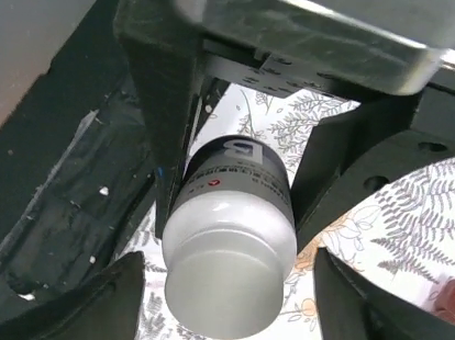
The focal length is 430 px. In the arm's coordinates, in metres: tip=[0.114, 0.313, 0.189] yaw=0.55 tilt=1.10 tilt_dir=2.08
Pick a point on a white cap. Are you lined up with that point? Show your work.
White cap: at (224, 286)
Going straight down, the gripper lands at: (229, 261)
Gap right in the picture ≈ -0.002 m
Gap up in the picture ≈ -0.009 m
Picture right, in the arm's axes = (cos(yaw), sin(yaw)) = (cos(0.55), sin(0.55)) = (0.853, 0.523)
Picture up, in the arm's axes = (-sin(yaw), cos(yaw)) = (-0.523, 0.853)
Move = gap right · picture right + gap up · picture up = -0.002 · (0.853, 0.523) + (-0.009) · (-0.523, 0.853) = (0.003, -0.009) m
New position = tip + move = (0.114, 0.313) + (0.003, -0.009) = (0.117, 0.304) m
Distance to move = √(0.003² + (-0.009)²) = 0.009 m
Lined up (within 0.02 m)? 0.009 < 0.02, so yes
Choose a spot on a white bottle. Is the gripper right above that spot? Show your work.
White bottle: at (229, 237)
Going straight down, the gripper lands at: (229, 261)
Gap right in the picture ≈ -0.002 m
Gap up in the picture ≈ 0.007 m
Picture right, in the arm's axes = (cos(yaw), sin(yaw)) = (cos(0.55), sin(0.55)) = (0.853, 0.523)
Picture up, in the arm's axes = (-sin(yaw), cos(yaw)) = (-0.523, 0.853)
Move = gap right · picture right + gap up · picture up = -0.002 · (0.853, 0.523) + 0.007 · (-0.523, 0.853) = (-0.005, 0.005) m
New position = tip + move = (0.114, 0.313) + (-0.005, 0.005) = (0.109, 0.318) m
Distance to move = √((-0.005)² + 0.005²) = 0.007 m
Lined up (within 0.02 m)? 0.007 < 0.02, so yes
